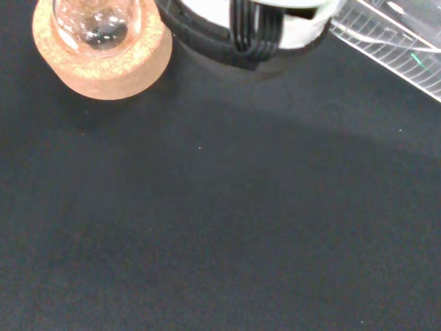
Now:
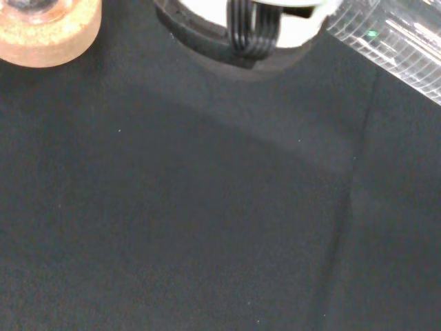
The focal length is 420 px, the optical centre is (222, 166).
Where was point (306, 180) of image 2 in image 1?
[416, 176]
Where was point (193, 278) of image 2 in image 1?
[295, 298]
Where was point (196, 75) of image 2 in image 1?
[271, 80]
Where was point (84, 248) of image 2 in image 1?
[177, 271]
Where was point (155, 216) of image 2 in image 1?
[245, 232]
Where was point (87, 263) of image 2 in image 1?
[182, 286]
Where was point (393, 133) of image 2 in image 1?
out of view
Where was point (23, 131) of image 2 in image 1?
[111, 161]
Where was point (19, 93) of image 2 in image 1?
[104, 125]
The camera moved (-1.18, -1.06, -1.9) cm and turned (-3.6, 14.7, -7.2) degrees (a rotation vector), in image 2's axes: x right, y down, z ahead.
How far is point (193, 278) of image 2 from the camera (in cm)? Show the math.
Same point in image 1: (295, 298)
Lens distortion: small
With the camera's turn undone = (295, 298) rotated by (3.6, -14.7, 7.2) degrees = (171, 270)
Shift in x = 171 - 193 = -22 px
Pixels from centre = 171 - 222 = -51 px
Depth = (focal length * move right - pixels from centre * move ahead) / shift = (420 * (-1.18) - (-51) * (-1.9)) / (-22) = (-495.6 - 96.9) / (-22) = -592.5 / (-22) = 26.9 cm
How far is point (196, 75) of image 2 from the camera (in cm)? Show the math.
Same point in image 1: (271, 80)
Lens distortion: small
With the camera's turn undone = (271, 80) rotated by (3.6, -14.7, 7.2) degrees = (175, 52)
Shift in y = 52 - 75 = -23 px
Pixels from centre = 52 - 166 = -114 px
Depth = (focal length * move down - pixels from centre * move ahead) / shift = (420 * (-1.06) - (-114) * (-1.9)) / (-23) = (-445.2 - 216.6) / (-23) = -661.8 / (-23) = 28.8 cm
